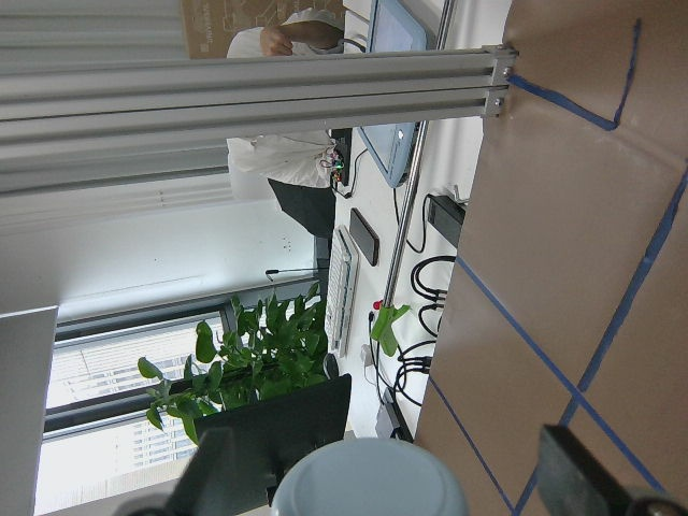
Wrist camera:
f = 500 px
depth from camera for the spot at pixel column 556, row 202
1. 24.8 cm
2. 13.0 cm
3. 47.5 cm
3.
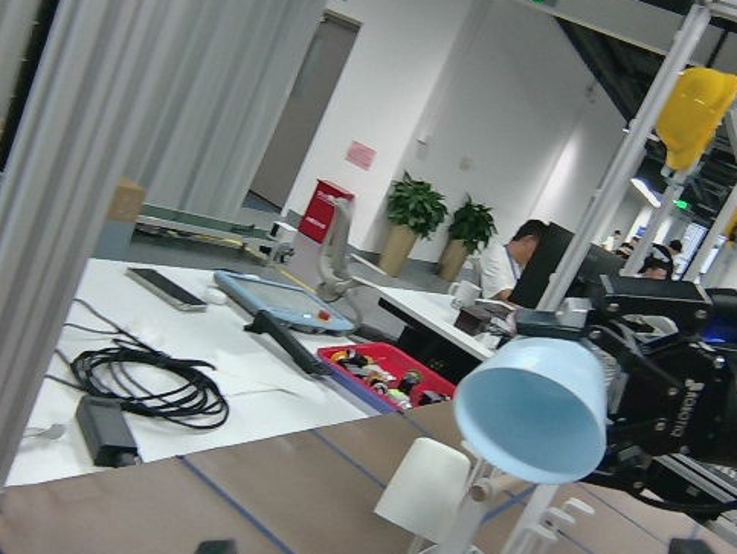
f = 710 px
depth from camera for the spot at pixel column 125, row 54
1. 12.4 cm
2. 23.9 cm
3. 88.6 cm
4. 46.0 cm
4.
